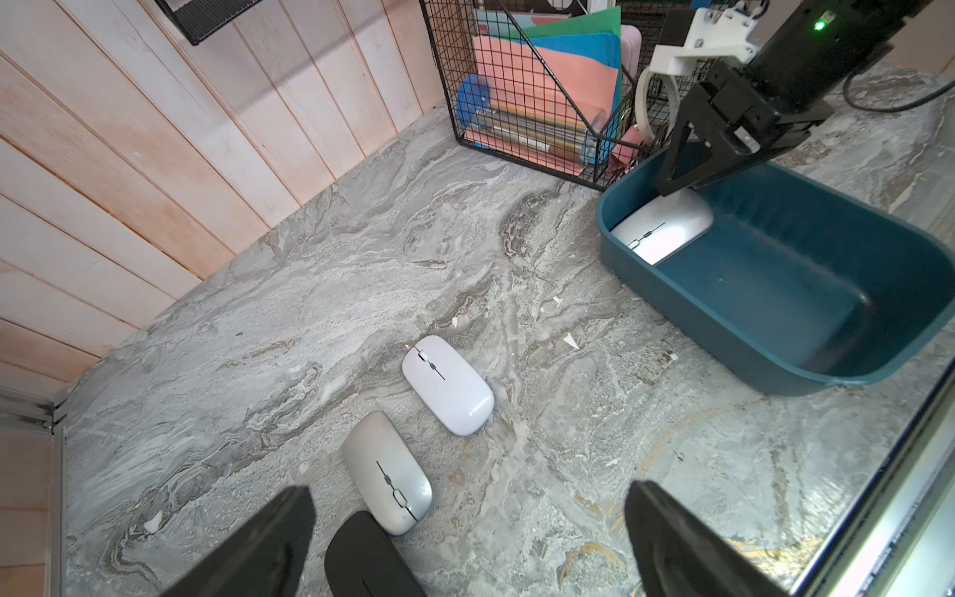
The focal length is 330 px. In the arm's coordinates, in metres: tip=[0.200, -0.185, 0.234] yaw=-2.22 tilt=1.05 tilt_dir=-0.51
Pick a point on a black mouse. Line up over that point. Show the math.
Black mouse: pixel (367, 558)
Going straight down, the gripper lands at: (533, 517)
Offset right in the image ≈ -0.140 m
Offset up in the image ≈ -0.027 m
Image right, in the arm's axes = (cos(yaw), sin(yaw)) = (cos(-2.22), sin(-2.22)) = (-0.605, -0.797)
Image up, in the arm's axes = (-sin(yaw), cos(yaw)) = (0.797, -0.605)
Move = offset right × image right + offset up × image up = -0.140 × (-0.605, -0.797) + (-0.027) × (0.797, -0.605) = (0.063, 0.128) m
New position = tip + move = (0.200, -0.185) + (0.063, 0.128) = (0.263, -0.057) m
Distance to move = √(0.063² + 0.128²) = 0.143 m
Lined up already (within 0.02 m)? 0.143 ≥ 0.02, so no
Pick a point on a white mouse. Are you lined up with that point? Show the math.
White mouse: pixel (448, 385)
Going straight down, the gripper lands at: (533, 517)
Offset right in the image ≈ -0.071 m
Offset up in the image ≈ 0.105 m
Image right, in the arm's axes = (cos(yaw), sin(yaw)) = (cos(-2.22), sin(-2.22)) = (-0.605, -0.797)
Image up, in the arm's axes = (-sin(yaw), cos(yaw)) = (0.797, -0.605)
Move = offset right × image right + offset up × image up = -0.071 × (-0.605, -0.797) + 0.105 × (0.797, -0.605) = (0.127, -0.007) m
New position = tip + move = (0.200, -0.185) + (0.127, -0.007) = (0.327, -0.192) m
Distance to move = √(0.127² + (-0.007)²) = 0.127 m
Lined up (within 0.02 m)? 0.127 ≥ 0.02, so no
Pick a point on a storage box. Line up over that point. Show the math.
Storage box: pixel (774, 289)
Going straight down, the gripper lands at: (533, 517)
Offset right in the image ≈ 0.247 m
Offset up in the image ≈ 0.174 m
Image right, in the arm's axes = (cos(yaw), sin(yaw)) = (cos(-2.22), sin(-2.22)) = (-0.605, -0.797)
Image up, in the arm's axes = (-sin(yaw), cos(yaw)) = (0.797, -0.605)
Move = offset right × image right + offset up × image up = 0.247 × (-0.605, -0.797) + 0.174 × (0.797, -0.605) = (-0.011, -0.302) m
New position = tip + move = (0.200, -0.185) + (-0.011, -0.302) = (0.189, -0.487) m
Distance to move = √((-0.011)² + (-0.302)²) = 0.302 m
Lined up already (within 0.02 m)? 0.302 ≥ 0.02, so no
